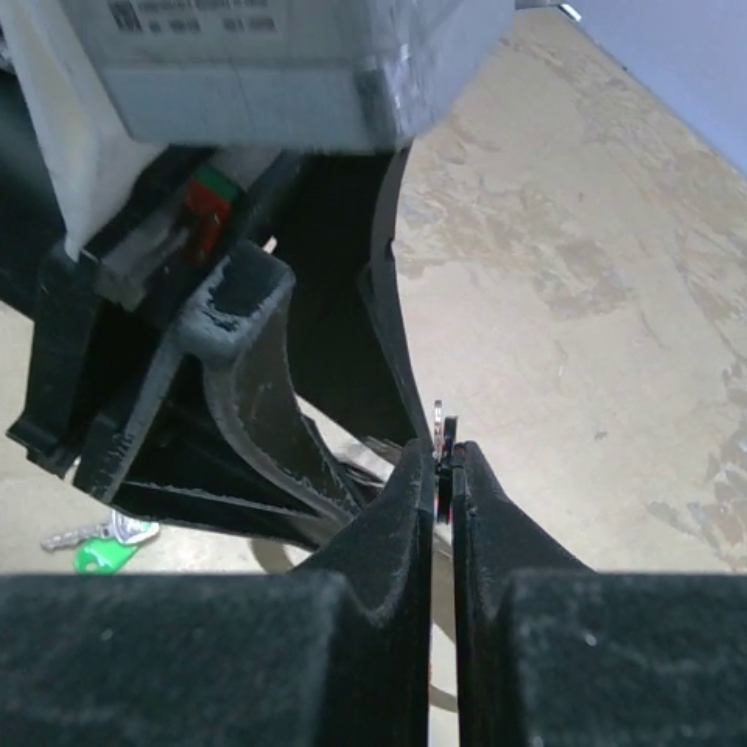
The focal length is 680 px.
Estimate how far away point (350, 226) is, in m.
0.154
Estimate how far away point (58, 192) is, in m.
0.099
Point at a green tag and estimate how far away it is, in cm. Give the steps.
Location: (101, 553)
Opposite edges: (75, 556), (131, 556)
Apparent span = 131 - 75 = 56 px
Physical span: about 2.6 cm
Depth = focal length * physical span / apparent span = 680 * 2.6 / 56 = 31.6 cm
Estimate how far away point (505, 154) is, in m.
0.589
